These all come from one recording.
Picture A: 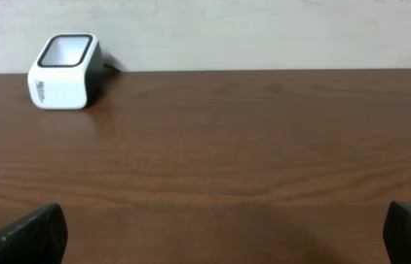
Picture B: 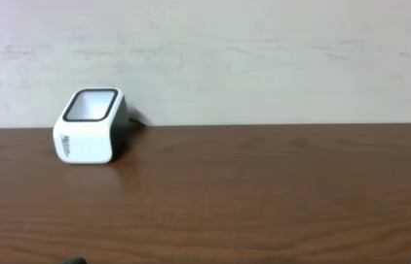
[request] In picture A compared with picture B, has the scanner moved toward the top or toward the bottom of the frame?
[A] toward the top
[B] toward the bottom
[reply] A
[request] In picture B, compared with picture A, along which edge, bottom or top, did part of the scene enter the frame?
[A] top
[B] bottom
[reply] A
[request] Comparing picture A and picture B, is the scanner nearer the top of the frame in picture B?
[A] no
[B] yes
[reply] A
